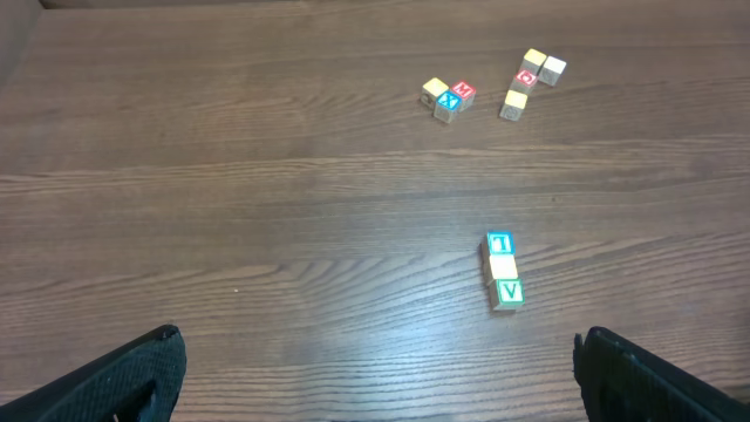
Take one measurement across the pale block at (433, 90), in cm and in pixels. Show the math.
Actual span ≈ 4.2 cm
Opposite edges: (423, 103), (441, 81)
Span in pixels = √((441 - 423)² + (103 - 81)²) = 28 px
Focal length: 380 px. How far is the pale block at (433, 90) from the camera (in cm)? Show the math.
Distance from the camera = focal length · actual span / span in pixels = 380 · 4.2 / 28 = 57.0 cm
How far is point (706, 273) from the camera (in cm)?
48.9
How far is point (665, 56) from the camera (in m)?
0.680
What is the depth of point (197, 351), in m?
0.430
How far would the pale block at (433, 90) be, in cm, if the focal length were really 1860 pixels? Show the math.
Distance from the camera = focal length · actual span / span in pixels = 1860 · 4.2 / 28 = 279.0 cm
